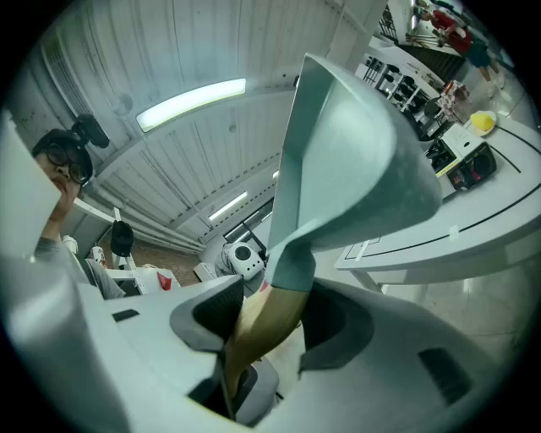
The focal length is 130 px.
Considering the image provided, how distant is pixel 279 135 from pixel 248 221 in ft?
9.033

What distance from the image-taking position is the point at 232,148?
6.847ft

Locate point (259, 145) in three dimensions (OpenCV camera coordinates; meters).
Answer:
(-0.244, -1.503, 2.531)

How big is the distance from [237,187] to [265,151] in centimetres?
108.8

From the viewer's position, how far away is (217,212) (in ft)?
9.057

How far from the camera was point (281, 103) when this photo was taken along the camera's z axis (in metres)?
1.939

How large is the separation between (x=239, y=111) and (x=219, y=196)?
67.64 inches

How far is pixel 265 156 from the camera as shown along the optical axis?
302.2 centimetres

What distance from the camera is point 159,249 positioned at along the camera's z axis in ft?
6.182

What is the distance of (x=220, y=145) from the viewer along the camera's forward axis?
185.6 centimetres

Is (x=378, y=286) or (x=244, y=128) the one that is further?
(x=244, y=128)

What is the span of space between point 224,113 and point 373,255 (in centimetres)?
213.4

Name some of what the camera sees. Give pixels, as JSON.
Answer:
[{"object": "pan", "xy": [346, 161]}, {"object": "handle", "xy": [264, 326]}]

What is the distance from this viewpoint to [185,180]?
6.072 feet

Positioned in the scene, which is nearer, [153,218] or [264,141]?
[153,218]

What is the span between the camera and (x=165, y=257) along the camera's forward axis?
6.150 ft

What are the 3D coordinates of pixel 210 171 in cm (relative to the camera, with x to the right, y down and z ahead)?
(-109.2, -79.3, 211.7)

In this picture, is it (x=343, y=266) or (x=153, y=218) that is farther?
(x=153, y=218)
